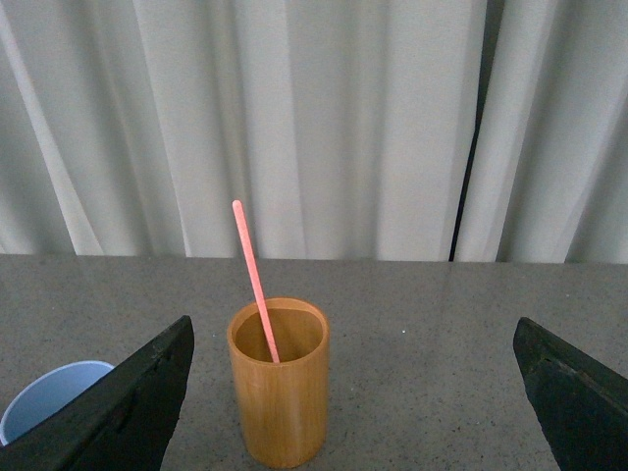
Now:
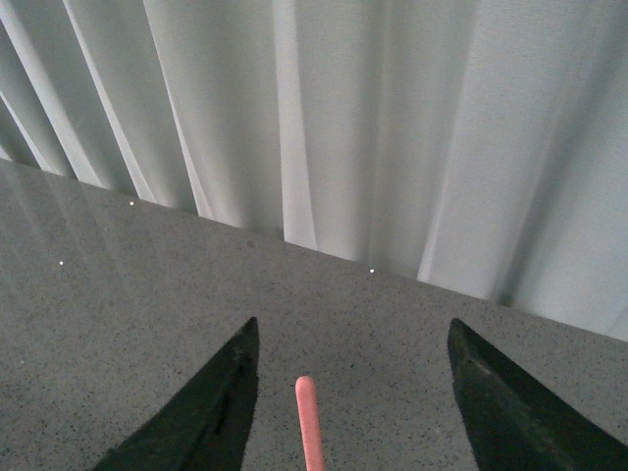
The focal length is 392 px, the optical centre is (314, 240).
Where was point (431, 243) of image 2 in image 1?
[182, 224]
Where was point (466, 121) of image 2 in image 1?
[167, 131]
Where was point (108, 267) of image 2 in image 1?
out of view
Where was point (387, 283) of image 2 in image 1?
[160, 262]
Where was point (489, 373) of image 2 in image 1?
on the gripper
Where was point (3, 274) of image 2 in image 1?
out of view
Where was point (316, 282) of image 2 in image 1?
[102, 274]
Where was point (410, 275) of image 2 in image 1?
[181, 256]
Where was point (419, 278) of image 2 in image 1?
[186, 255]
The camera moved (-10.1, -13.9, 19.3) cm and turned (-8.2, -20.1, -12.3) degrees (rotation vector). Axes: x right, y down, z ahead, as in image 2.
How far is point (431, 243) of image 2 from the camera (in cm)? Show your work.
In image 1: (182, 224)
Lens distortion: small
Corrected for the turn = (182, 224) rotated by (8.2, 20.1, 12.3) degrees = (334, 157)
Disparity in x = 334 − 431 = -97 px
Pixels from centre = 334 − 314 = 20 px
Depth = (focal length × move right − pixels from centre × move ahead) ÷ disparity = (392 × (-10.1) − 20 × 19.3) ÷ (-97) = (-3959.2 − 386) ÷ (-97) = -4345.2 ÷ (-97) = 44.8 cm
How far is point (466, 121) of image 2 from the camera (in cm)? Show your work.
In image 1: (167, 131)
Lens distortion: small
Corrected for the turn = (167, 131) rotated by (8.2, 20.1, 12.3) degrees = (338, 61)
Disparity in x = 338 − 466 = -128 px
Pixels from centre = 338 − 314 = 24 px
Depth = (focal length × move right − pixels from centre × move ahead) ÷ disparity = (392 × (-10.1) − 24 × 19.3) ÷ (-128) = (-3959.2 − 463.2) ÷ (-128) = -4422.4 ÷ (-128) = 34.5 cm
